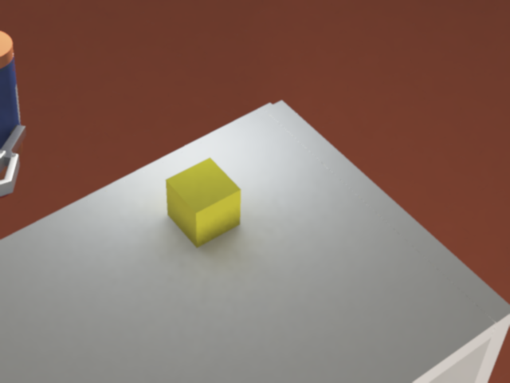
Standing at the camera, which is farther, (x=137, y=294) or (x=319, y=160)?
(x=319, y=160)

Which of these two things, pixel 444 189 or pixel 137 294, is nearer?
pixel 137 294

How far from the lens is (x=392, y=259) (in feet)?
2.222

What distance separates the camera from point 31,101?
265.2 centimetres

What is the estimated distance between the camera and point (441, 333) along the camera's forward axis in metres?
0.639

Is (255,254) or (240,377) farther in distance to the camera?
(255,254)

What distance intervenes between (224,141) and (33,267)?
0.565ft

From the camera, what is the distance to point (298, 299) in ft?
2.143

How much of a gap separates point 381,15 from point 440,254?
2.336 m

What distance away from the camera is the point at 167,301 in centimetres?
64.9

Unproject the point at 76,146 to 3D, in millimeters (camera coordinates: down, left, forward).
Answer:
(-114, 451, 2548)

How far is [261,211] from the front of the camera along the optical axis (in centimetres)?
70.2

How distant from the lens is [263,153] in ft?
2.427

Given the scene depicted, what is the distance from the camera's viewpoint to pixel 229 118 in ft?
8.635

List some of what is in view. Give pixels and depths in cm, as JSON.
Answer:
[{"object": "cube", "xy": [203, 202], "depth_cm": 65.8}]

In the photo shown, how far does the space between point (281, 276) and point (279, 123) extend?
144 mm

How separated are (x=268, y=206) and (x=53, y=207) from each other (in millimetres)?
1774

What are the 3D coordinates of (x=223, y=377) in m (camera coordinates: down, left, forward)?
(0.113, 0.019, 0.613)
